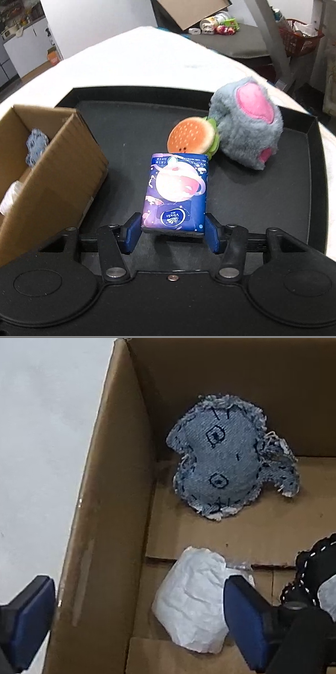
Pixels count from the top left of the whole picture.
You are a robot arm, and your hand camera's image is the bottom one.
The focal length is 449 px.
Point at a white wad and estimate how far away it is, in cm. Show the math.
Pixel: (195, 610)
Edges: (176, 644), (222, 556)
Apparent size = sqrt((222 - 176)**2 + (644 - 556)**2) = 99 px
Physical size ~ 4.6 cm
Depth = focal length * physical size / apparent size = 449 * 4.6 / 99 = 20.9 cm
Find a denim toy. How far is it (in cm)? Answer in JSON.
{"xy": [222, 462], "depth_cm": 22.5}
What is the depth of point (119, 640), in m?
0.204
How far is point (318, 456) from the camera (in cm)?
25.2
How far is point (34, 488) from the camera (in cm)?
30.3
